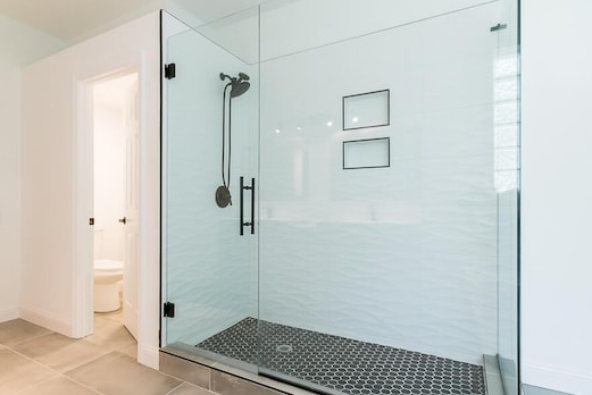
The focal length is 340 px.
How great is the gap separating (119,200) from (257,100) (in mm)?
2468

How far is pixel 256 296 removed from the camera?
9.13 ft

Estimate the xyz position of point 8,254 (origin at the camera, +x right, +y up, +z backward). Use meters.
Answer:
(-2.58, -0.52, -2.93)

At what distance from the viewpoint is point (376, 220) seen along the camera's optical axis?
2.51 meters

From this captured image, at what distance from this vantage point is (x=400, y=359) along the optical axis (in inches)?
86.8

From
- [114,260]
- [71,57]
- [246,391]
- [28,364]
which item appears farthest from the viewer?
[114,260]

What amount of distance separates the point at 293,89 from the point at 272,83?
18 centimetres

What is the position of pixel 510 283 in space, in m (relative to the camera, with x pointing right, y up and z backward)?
(1.05, -0.42, -1.73)

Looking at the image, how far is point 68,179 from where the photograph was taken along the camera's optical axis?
2.66 m

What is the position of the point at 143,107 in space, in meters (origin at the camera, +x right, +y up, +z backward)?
(-1.03, 0.61, -2.27)

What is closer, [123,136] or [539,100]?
[539,100]

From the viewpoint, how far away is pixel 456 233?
7.50 ft

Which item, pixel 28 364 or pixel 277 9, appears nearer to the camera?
pixel 28 364

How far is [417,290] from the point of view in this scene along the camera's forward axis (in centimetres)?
240

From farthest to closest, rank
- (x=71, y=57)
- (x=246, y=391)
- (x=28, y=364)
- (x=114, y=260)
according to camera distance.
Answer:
(x=114, y=260), (x=71, y=57), (x=28, y=364), (x=246, y=391)

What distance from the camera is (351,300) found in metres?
2.59

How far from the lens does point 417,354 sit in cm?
229

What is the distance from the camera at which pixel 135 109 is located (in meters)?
2.70

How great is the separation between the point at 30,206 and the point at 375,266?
9.91 ft

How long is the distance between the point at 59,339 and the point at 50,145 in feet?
5.18

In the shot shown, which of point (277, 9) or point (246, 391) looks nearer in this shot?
point (246, 391)

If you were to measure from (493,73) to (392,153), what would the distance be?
75cm

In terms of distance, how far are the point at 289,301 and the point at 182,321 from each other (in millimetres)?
868
